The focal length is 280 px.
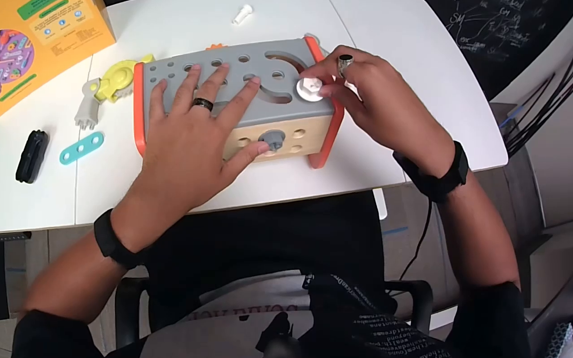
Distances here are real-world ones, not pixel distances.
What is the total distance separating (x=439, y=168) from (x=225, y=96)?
0.247 metres

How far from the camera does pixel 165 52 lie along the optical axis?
1.657 ft

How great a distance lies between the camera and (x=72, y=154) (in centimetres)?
40.6

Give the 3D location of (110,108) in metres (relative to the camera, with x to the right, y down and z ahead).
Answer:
(-0.334, -0.144, 0.447)

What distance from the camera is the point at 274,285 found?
33.9 centimetres

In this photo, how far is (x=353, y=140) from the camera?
0.475 m

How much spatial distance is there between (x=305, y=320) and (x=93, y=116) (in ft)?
1.631

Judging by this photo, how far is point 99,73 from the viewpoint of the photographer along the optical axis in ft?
1.551

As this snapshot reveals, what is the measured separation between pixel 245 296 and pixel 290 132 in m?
0.211

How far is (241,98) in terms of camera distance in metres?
0.292

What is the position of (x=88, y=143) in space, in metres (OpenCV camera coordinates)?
(-0.365, -0.071, 0.419)

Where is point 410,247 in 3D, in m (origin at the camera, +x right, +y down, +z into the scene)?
(0.595, 0.303, 1.176)

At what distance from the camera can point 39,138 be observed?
39.4 cm

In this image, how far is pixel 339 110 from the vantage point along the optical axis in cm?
32.5

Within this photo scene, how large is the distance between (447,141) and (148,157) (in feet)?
1.016

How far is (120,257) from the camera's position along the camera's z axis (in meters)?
0.240

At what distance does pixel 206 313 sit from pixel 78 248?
171 millimetres

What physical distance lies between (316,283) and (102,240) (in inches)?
10.61
